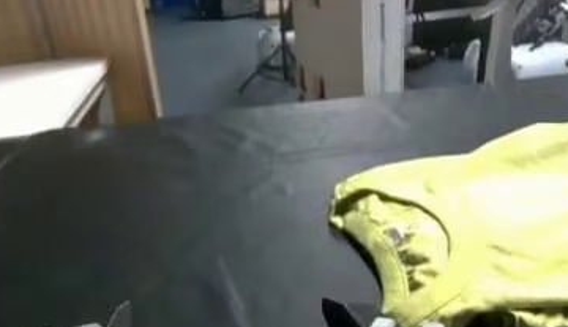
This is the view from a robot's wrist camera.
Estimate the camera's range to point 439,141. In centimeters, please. Roughly 62.8 centimetres.
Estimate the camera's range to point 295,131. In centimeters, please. Roughly 67.8 centimetres.
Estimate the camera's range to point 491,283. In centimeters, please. Roughly 34.7 centimetres.
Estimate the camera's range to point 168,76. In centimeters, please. Roughly 413.7 centimetres.
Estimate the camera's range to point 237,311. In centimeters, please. Roughly 37.3 centimetres.
